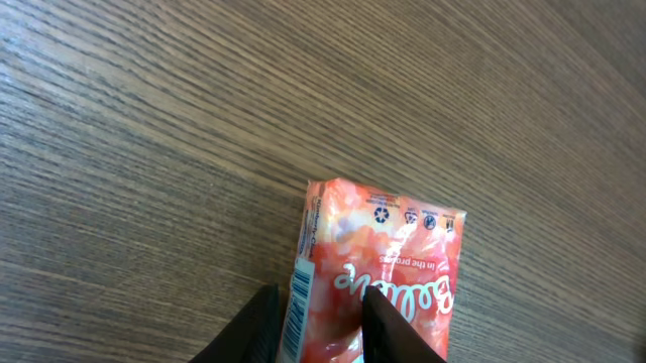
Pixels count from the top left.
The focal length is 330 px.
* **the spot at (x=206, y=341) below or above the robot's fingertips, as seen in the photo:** below
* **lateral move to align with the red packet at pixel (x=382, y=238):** right 2 cm
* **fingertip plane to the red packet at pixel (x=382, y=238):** 1 cm
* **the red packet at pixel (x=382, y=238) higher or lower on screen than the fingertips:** higher
